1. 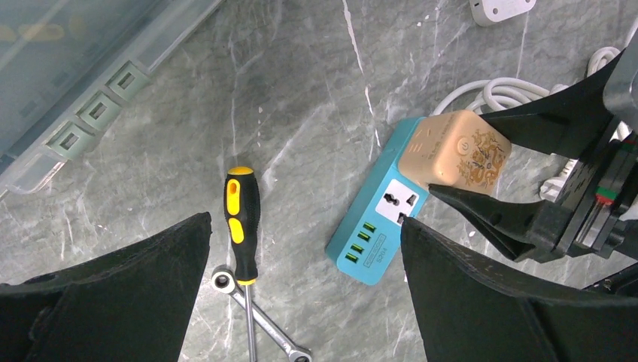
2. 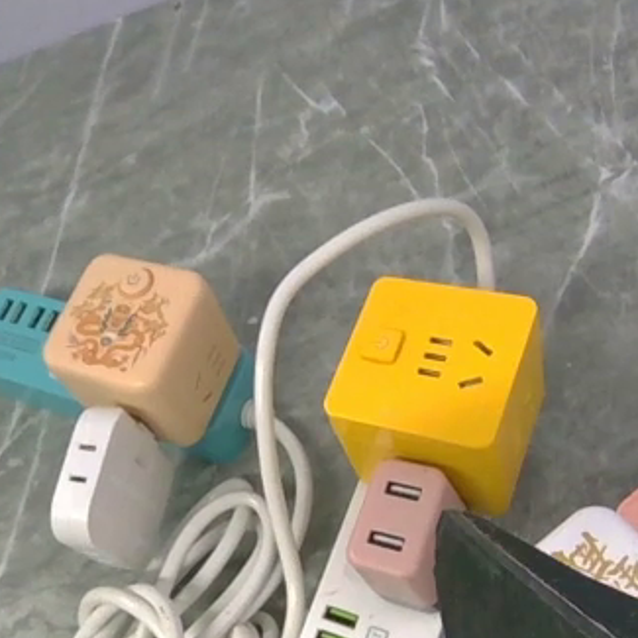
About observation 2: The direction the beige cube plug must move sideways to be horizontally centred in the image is right.
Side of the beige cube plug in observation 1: right.
